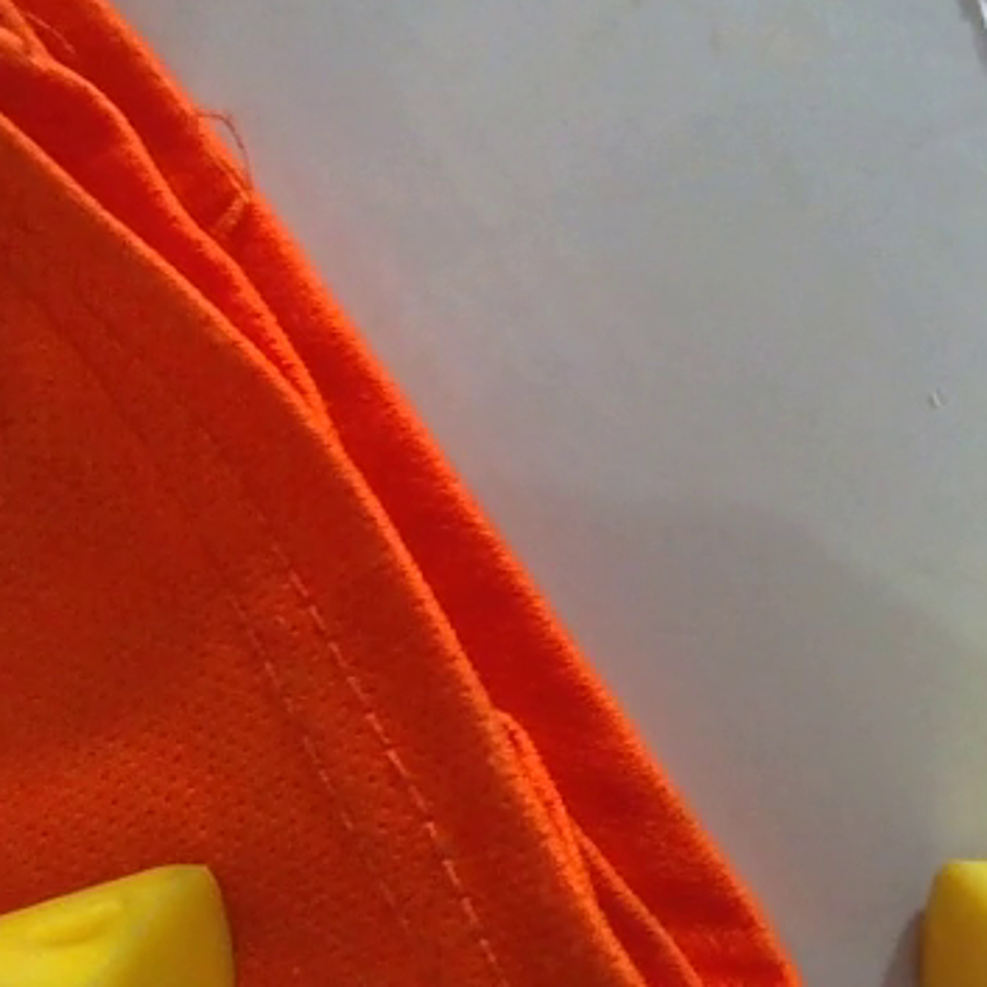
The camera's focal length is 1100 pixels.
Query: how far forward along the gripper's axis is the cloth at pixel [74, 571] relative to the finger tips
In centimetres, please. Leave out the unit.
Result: 0.7
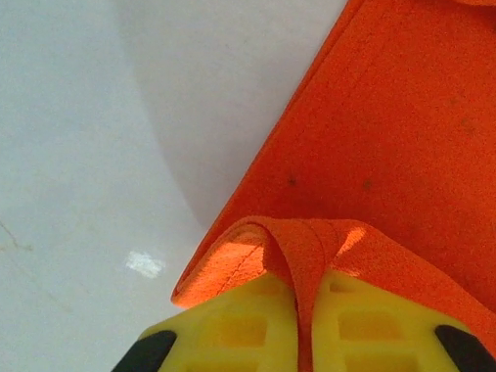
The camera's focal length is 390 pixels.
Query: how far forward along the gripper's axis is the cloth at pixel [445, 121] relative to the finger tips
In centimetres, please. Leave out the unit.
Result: 5.5
